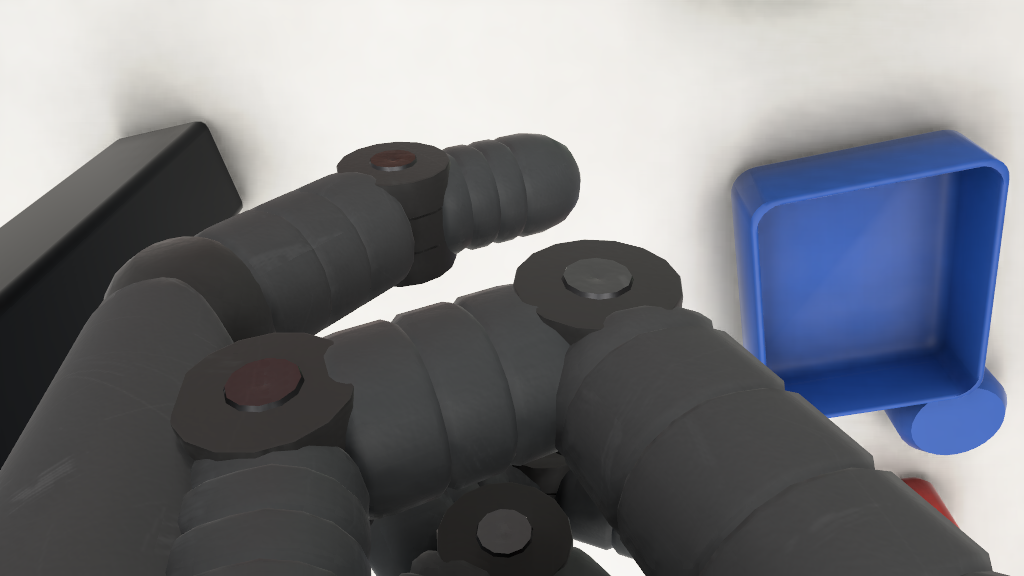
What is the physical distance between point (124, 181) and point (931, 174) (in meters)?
0.272

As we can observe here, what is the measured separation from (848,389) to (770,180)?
4.36 inches

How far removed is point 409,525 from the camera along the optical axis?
99 millimetres

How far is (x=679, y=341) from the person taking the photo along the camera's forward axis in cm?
6.6

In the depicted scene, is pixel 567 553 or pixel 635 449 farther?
pixel 567 553

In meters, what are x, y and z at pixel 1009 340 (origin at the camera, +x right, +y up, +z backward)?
(0.227, -0.024, -0.338)

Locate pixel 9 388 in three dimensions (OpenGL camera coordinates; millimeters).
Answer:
(-117, -23, -173)

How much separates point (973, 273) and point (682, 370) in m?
0.285

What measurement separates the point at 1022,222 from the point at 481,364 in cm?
32.3

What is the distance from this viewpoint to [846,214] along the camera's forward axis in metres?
0.303

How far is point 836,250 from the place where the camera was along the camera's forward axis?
312 mm

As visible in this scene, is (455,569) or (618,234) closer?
(455,569)

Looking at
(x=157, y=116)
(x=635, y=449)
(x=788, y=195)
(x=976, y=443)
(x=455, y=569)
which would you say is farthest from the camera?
(x=976, y=443)

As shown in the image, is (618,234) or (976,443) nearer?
(618,234)

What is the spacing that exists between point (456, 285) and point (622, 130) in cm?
9.9

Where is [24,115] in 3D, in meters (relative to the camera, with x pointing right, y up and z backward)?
(-0.191, 0.068, -0.290)

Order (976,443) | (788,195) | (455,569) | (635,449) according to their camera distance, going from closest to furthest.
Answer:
(635,449) → (455,569) → (788,195) → (976,443)

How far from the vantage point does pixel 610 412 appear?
2.50 inches

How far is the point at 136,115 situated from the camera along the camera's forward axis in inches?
11.38

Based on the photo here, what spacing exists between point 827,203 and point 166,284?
0.280 metres

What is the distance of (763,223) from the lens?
1.003ft

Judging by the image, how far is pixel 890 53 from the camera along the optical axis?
0.272m

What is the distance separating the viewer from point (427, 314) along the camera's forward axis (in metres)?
0.073
